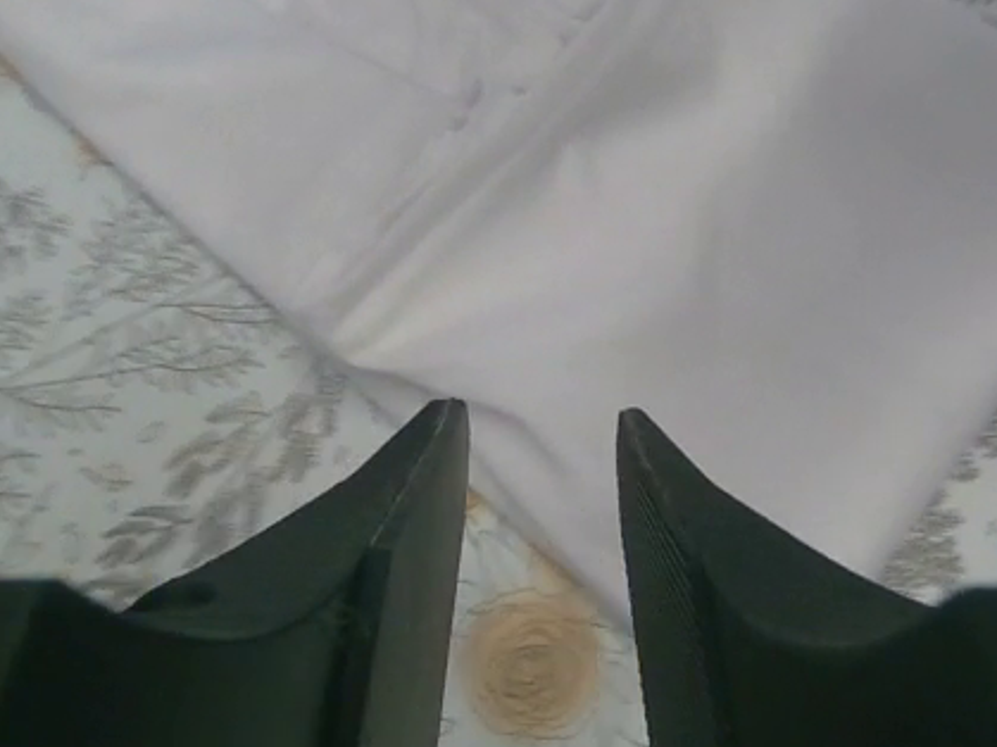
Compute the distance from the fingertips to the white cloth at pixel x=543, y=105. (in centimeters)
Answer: 17.7
